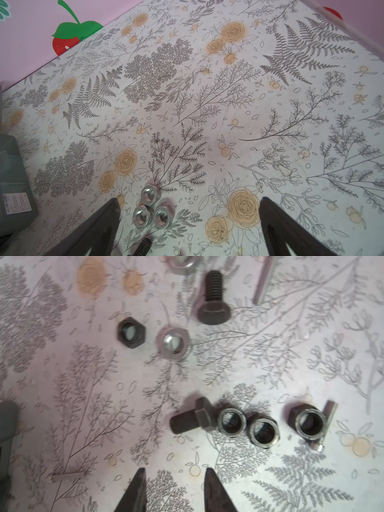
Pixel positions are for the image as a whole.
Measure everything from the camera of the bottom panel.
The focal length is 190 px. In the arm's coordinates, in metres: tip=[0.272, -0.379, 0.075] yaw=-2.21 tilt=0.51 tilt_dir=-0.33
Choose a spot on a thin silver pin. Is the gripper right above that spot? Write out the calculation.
Thin silver pin: pixel (66, 475)
Where the gripper would land: (191, 433)
Error right in the image ~ -0.112 m
Error up in the image ~ -0.040 m
Image right, in the arm's axes = (cos(yaw), sin(yaw)) = (cos(-2.21), sin(-2.21)) = (-0.597, -0.803)
Image up, in the arm's axes = (-sin(yaw), cos(yaw)) = (0.803, -0.597)
Move = error right * image right + error up * image up = -0.112 * (-0.597, -0.803) + (-0.040) * (0.803, -0.597) = (0.035, 0.114) m
Goal = tip + move = (0.272, -0.379) + (0.035, 0.114) = (0.307, -0.265) m
Length of the move = sqrt(0.035**2 + 0.114**2) = 0.119 m
Lined up (within 0.02 m)? 0.119 >= 0.02, so no
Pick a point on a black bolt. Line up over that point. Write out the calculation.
Black bolt: pixel (192, 420)
Where the gripper would land: (191, 433)
Error right in the image ~ 0.003 m
Error up in the image ~ 0.013 m
Image right, in the arm's axes = (cos(yaw), sin(yaw)) = (cos(-2.21), sin(-2.21)) = (-0.597, -0.803)
Image up, in the arm's axes = (-sin(yaw), cos(yaw)) = (0.803, -0.597)
Move = error right * image right + error up * image up = 0.003 * (-0.597, -0.803) + 0.013 * (0.803, -0.597) = (0.009, -0.010) m
Goal = tip + move = (0.272, -0.379) + (0.009, -0.010) = (0.281, -0.389) m
Length of the move = sqrt(0.009**2 + (-0.010)**2) = 0.013 m
Lined up already (within 0.02 m)? 0.013 < 0.02, so yes
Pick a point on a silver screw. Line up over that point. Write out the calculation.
Silver screw: pixel (266, 276)
Where the gripper would land: (191, 433)
Error right in the image ~ 0.057 m
Error up in the image ~ 0.112 m
Image right, in the arm's axes = (cos(yaw), sin(yaw)) = (cos(-2.21), sin(-2.21)) = (-0.597, -0.803)
Image up, in the arm's axes = (-sin(yaw), cos(yaw)) = (0.803, -0.597)
Move = error right * image right + error up * image up = 0.057 * (-0.597, -0.803) + 0.112 * (0.803, -0.597) = (0.056, -0.113) m
Goal = tip + move = (0.272, -0.379) + (0.056, -0.113) = (0.328, -0.492) m
Length of the move = sqrt(0.056**2 + (-0.113)**2) = 0.126 m
Lined up already (within 0.02 m)? 0.126 >= 0.02, so no
